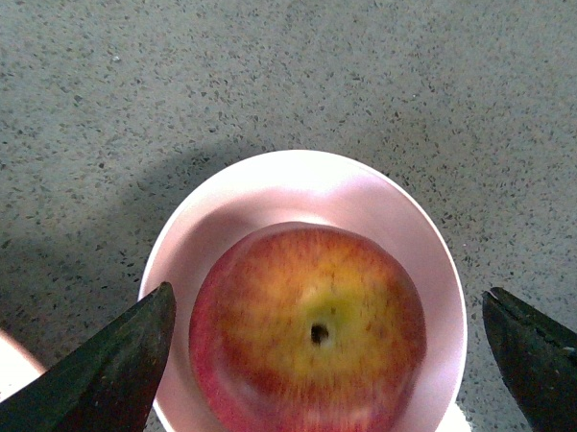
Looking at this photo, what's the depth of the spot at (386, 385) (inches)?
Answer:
3.8 inches
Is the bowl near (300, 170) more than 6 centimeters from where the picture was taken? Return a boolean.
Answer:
True
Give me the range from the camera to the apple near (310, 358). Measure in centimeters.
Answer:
9.5 centimeters
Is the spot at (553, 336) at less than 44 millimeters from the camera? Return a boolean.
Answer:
False
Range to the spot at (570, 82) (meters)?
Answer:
0.273 meters
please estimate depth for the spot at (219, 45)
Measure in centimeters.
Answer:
20.3 centimeters
